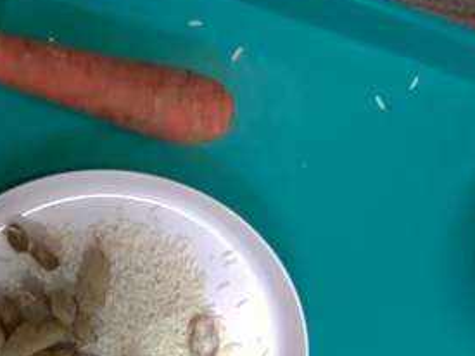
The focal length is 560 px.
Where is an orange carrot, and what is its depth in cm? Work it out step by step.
Location: (154, 99)
Edges: (61, 104), (75, 49)
Apparent span = √((75 − 61)² + (104 − 49)²) = 57 px
True span ≈ 2.1 cm
Depth = focal length × true span / apparent span = 560 × 2.1 / 57 = 20.6 cm
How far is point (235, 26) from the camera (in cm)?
23.7
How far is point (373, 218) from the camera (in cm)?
26.5
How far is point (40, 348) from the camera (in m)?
0.252
